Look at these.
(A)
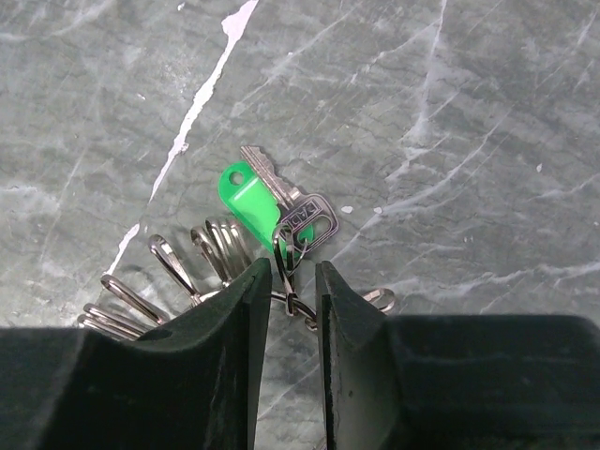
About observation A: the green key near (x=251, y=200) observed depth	15.9 centimetres.
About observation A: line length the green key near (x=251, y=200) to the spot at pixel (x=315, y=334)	6.3 centimetres.
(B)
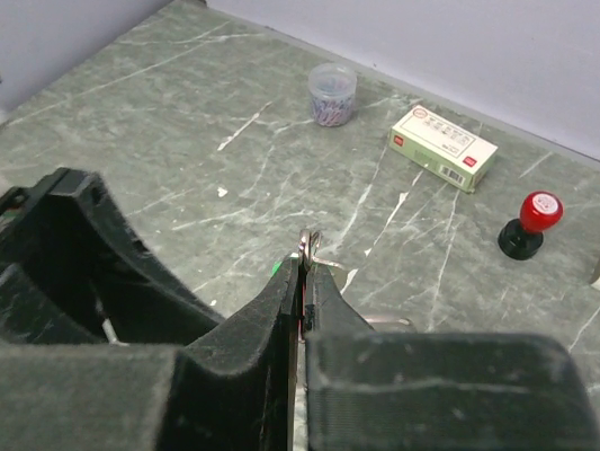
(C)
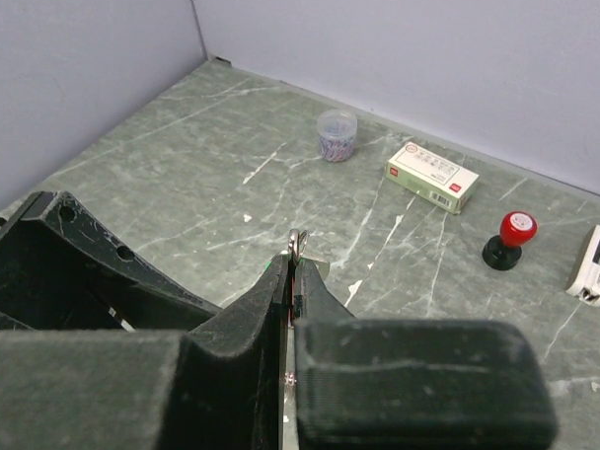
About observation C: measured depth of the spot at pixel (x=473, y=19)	47.7 centimetres.
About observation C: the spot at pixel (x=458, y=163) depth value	57.5 centimetres.
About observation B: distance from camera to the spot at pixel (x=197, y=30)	68.5 centimetres.
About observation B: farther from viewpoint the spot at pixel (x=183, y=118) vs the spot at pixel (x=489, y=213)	The spot at pixel (x=183, y=118).
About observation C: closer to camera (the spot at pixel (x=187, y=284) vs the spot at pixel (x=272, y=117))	The spot at pixel (x=187, y=284).
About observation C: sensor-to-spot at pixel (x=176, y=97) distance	71.9 centimetres.
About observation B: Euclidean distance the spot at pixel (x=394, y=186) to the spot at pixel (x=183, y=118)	28.9 centimetres.
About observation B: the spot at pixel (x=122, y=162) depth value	54.6 centimetres.
